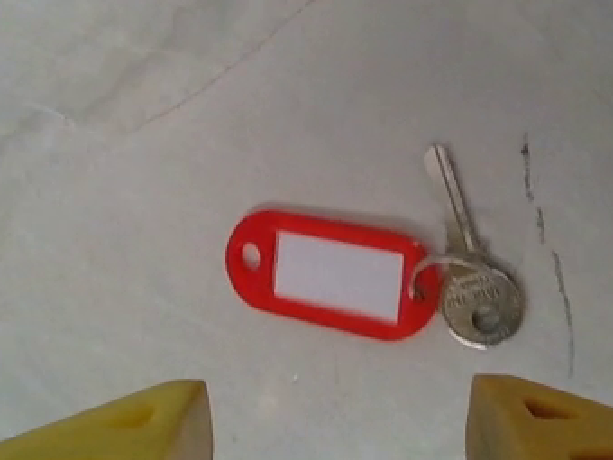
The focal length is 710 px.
Q: If the white label located at (334, 275) stays put and the metal key located at (475, 289) is nudged so they touch, which way is the metal key located at (475, 289) nudged, left or right, as the camera sees it?
A: Left
Q: In standard pixel coordinates, does the white label located at (334, 275) have a smaller x-coordinate than the metal key located at (475, 289)?
A: Yes
